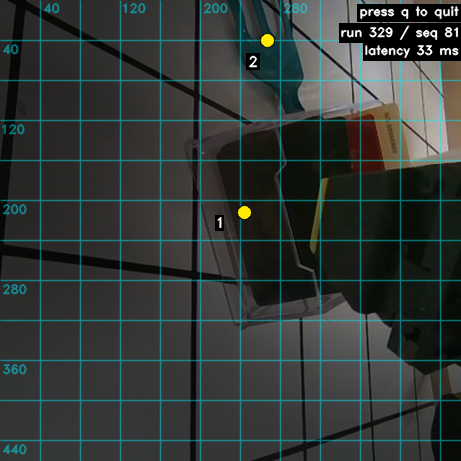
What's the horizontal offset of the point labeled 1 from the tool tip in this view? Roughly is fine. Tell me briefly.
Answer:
For the point labeled 1: 17 mm right.
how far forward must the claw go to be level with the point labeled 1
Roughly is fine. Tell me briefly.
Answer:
The point labeled 1 is 150 mm ahead.
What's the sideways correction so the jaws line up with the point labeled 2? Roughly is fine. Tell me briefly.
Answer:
It comes to 37 mm right.
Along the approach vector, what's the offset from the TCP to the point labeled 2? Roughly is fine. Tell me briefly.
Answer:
About 266 mm.
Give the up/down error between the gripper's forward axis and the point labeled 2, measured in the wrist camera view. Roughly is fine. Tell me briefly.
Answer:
63 mm up.
